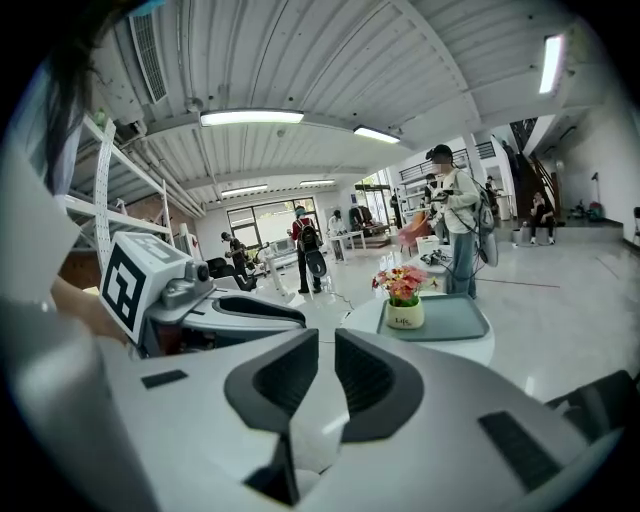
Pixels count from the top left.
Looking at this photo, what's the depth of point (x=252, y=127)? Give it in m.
approx. 1.83 meters
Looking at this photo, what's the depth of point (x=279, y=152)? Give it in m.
approx. 2.82 meters
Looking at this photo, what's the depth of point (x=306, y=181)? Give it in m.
approx. 4.07 meters
